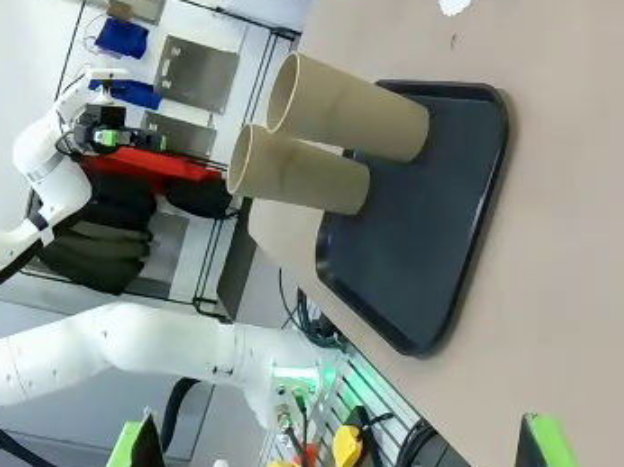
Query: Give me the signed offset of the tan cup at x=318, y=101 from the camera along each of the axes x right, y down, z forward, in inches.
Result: -0.3, -5.8, 24.3
